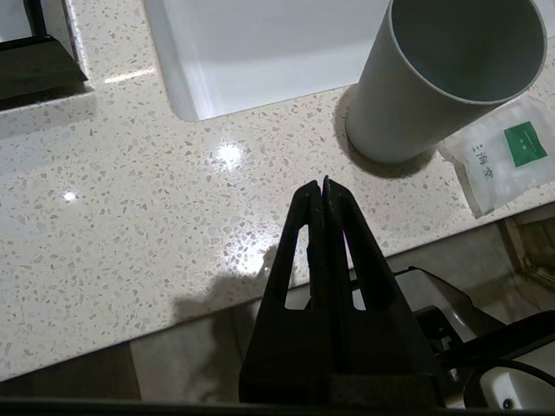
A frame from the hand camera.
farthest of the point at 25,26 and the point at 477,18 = point at 25,26
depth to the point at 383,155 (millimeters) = 248
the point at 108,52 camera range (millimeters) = 273
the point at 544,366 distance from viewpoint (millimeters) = 303
